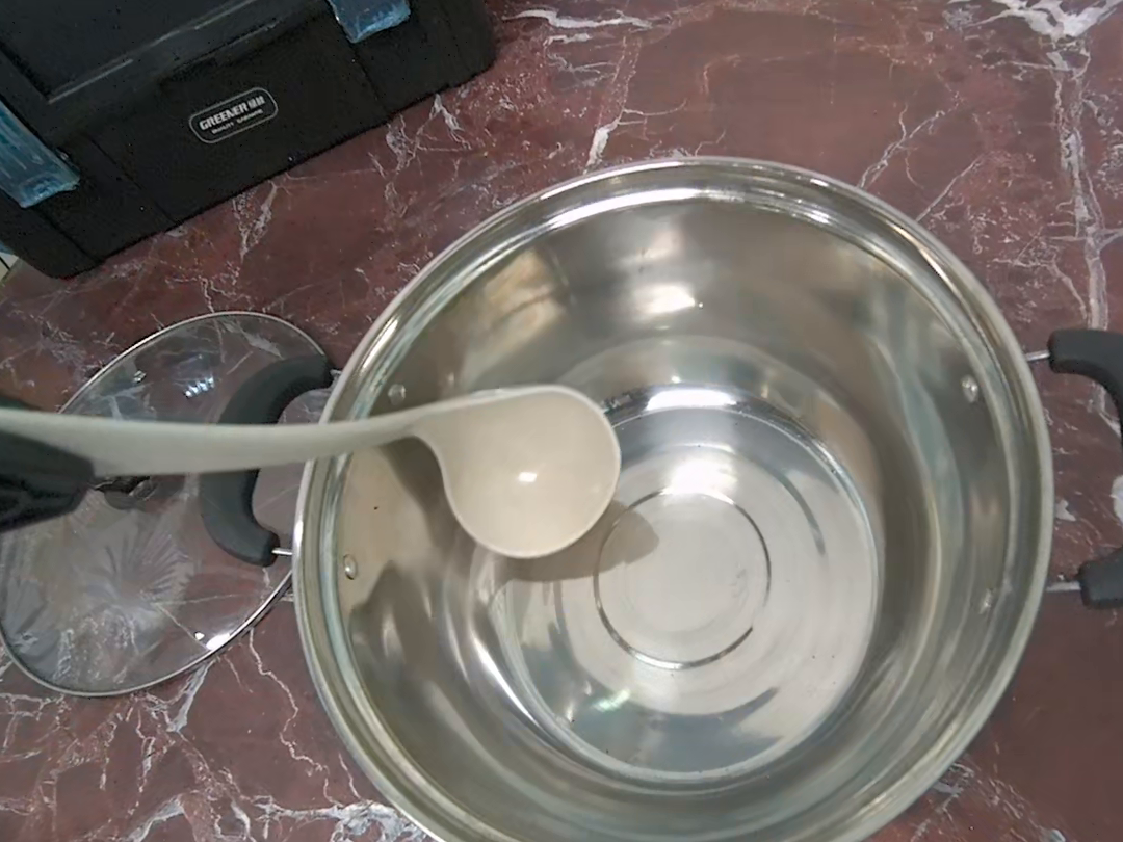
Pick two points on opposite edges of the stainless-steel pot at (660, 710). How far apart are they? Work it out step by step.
Actual span: about 25.1 cm
Edge pixels: (371, 778), (978, 281)
Span in the image = sqrt((978 - 371)^2 + (778 - 281)^2) = 785 px
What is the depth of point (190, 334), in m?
0.50
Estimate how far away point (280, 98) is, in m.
0.50
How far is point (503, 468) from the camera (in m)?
0.33
